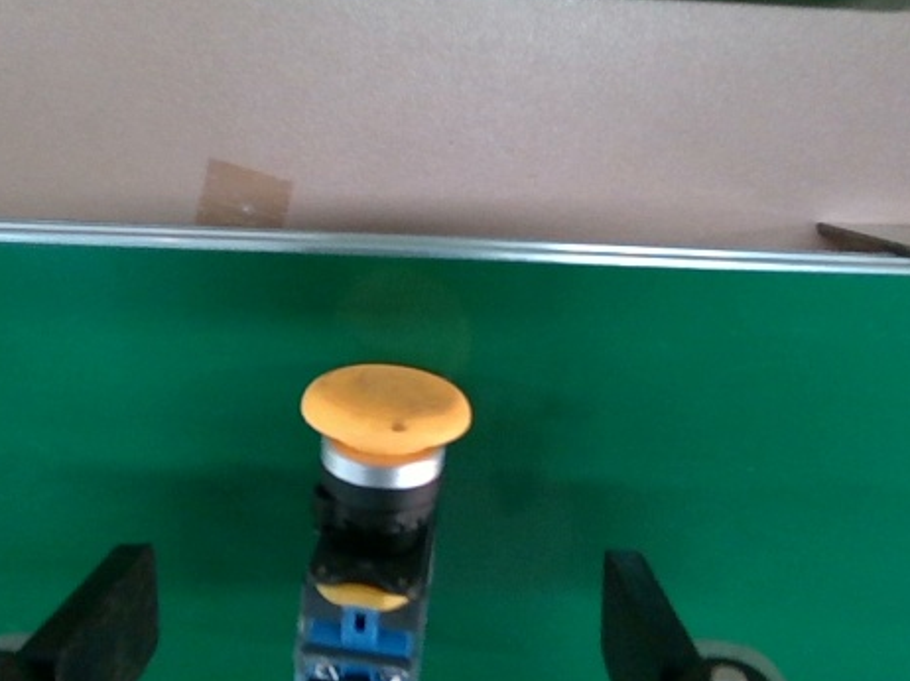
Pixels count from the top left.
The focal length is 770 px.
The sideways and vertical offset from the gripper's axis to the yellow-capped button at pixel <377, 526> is 0.002 meters to the left and 0.008 meters up.
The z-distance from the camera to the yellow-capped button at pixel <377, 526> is 0.167 meters.
